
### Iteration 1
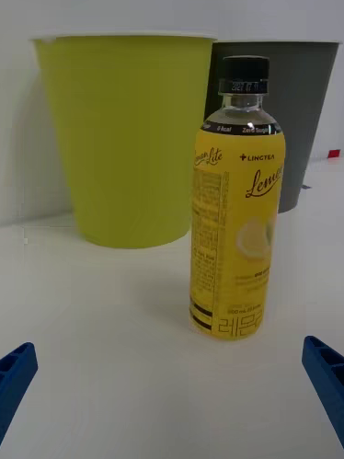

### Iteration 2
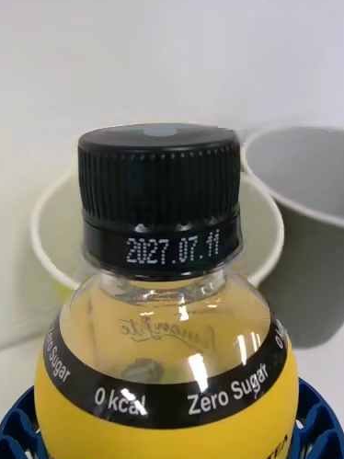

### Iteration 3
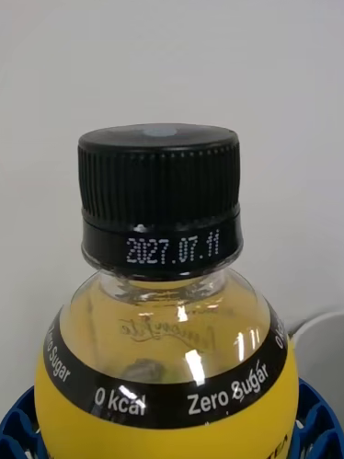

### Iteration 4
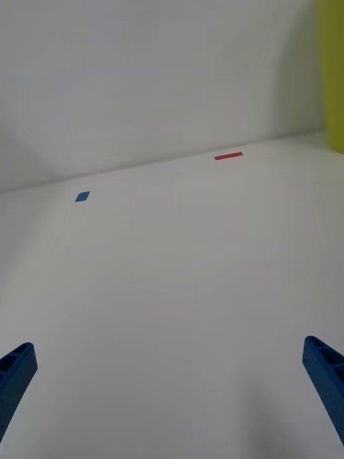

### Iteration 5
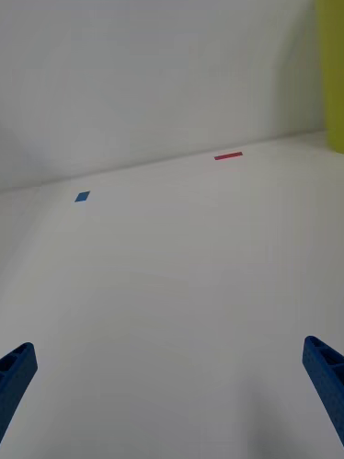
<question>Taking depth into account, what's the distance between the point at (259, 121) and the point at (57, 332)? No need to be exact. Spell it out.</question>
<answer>Forty-eight centimetres</answer>
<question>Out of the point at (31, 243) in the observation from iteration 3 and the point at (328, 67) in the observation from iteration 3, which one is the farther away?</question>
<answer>The point at (328, 67) in the observation from iteration 3</answer>
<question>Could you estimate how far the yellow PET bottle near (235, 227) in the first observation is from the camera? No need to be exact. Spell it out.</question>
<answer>Twenty-five centimetres</answer>
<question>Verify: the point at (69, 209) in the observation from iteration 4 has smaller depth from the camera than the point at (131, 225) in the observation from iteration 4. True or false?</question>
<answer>False</answer>
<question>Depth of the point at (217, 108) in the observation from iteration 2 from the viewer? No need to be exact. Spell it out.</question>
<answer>Forty centimetres</answer>
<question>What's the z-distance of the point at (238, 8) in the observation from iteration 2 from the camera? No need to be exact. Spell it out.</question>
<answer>Thirty-five centimetres</answer>
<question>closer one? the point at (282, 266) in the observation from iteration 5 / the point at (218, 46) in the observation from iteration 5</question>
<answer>The point at (282, 266) in the observation from iteration 5</answer>
